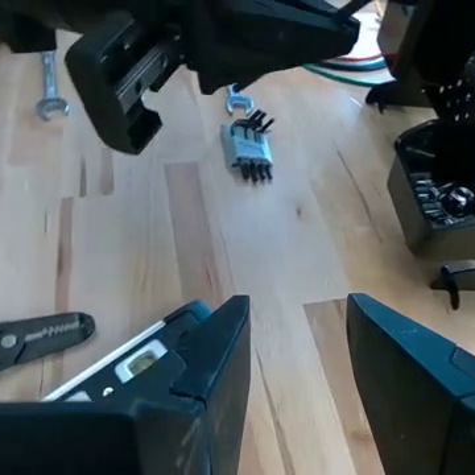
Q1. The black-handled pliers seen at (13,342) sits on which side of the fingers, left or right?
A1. Left

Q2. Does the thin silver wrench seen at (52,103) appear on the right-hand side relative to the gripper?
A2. No

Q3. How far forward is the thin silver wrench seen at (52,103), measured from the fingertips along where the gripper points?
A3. 0.336 m

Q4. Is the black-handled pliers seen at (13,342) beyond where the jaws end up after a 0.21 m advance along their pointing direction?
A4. No

